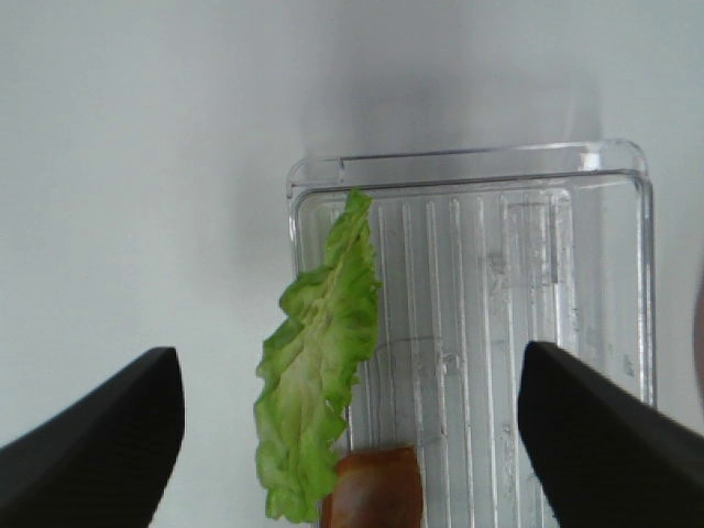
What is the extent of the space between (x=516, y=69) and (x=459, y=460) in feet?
0.598

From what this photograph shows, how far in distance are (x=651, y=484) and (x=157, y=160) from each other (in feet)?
0.716

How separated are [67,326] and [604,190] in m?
0.250

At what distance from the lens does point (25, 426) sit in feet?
0.798

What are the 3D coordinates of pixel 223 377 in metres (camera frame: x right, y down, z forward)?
(-0.057, 0.063, 0.247)

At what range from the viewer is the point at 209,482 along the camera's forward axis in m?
0.250

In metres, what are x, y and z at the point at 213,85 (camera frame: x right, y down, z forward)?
(-0.060, -0.068, 0.239)

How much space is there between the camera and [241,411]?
0.249 meters

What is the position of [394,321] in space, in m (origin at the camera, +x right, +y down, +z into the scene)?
(0.020, 0.038, 0.250)

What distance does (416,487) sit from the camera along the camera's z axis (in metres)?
0.250

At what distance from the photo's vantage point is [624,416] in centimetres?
8.7

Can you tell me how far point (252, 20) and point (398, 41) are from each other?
6.5 cm

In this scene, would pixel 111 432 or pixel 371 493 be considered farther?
pixel 371 493

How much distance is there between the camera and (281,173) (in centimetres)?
24.3

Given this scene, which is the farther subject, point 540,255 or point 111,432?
point 540,255

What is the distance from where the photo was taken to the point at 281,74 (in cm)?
24.1

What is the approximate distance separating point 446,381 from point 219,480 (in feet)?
0.372

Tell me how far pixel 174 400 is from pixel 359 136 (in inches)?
6.25

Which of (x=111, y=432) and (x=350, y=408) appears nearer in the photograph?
(x=111, y=432)

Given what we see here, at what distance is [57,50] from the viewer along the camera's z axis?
23.5cm

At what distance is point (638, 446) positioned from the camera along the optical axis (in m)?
0.078
